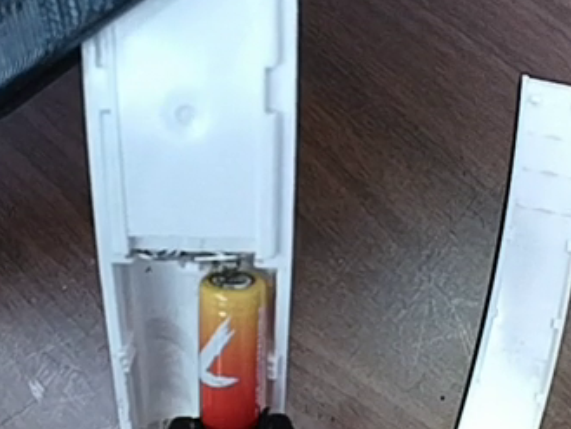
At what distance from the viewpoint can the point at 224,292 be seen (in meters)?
0.084

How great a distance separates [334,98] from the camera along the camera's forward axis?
21.6 cm

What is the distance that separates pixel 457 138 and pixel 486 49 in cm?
3.8

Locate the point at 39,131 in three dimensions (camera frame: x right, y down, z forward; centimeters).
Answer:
(-10.3, -3.3, 22.9)

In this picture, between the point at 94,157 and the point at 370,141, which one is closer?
the point at 94,157

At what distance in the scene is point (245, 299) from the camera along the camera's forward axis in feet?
0.278

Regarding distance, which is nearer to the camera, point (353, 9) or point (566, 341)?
point (566, 341)

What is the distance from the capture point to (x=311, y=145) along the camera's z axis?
21.4 centimetres

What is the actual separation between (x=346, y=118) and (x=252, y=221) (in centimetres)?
13.9

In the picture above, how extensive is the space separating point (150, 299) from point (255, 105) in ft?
0.119

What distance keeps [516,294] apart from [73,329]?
0.163 m

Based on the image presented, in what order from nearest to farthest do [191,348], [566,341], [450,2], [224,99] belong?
[224,99] < [191,348] < [566,341] < [450,2]

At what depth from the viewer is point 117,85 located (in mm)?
74

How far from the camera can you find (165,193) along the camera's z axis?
0.080 meters

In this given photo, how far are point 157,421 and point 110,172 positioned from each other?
0.049 m

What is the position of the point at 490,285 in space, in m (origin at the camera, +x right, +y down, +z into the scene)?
(0.072, 0.026, 0.200)

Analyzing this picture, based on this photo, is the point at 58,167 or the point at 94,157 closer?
the point at 94,157

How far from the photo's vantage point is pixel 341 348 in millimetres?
203

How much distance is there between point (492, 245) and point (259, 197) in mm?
144

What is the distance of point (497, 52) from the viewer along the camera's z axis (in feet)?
0.692

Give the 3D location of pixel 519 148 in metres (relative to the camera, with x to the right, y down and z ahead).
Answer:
(0.086, -0.022, 0.203)

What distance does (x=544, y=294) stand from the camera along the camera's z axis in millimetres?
195

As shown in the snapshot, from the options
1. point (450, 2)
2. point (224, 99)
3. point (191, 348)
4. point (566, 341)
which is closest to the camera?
point (224, 99)
